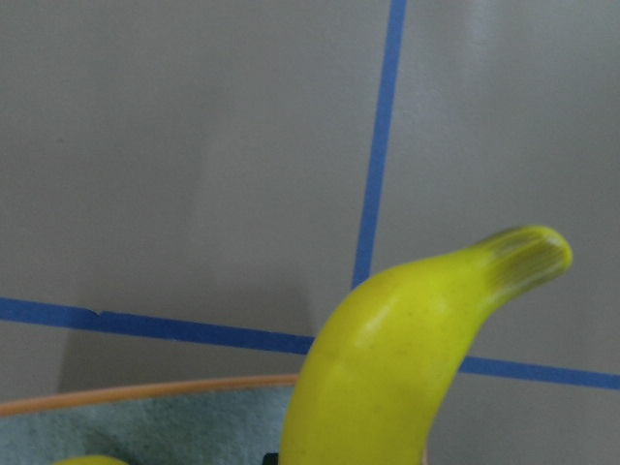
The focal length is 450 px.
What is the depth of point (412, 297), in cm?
12.4
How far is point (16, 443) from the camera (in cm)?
15.7
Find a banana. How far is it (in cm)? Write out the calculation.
Pixel: (382, 363)
Edges: (347, 296), (454, 375)
Apparent size = √((454 − 347)² + (375 − 296)²) = 133 px
Actual size ≈ 3.6 cm
Distance = focal length × actual size ÷ apparent size = 450 × 3.6 ÷ 133 = 12.2 cm
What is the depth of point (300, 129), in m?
0.253
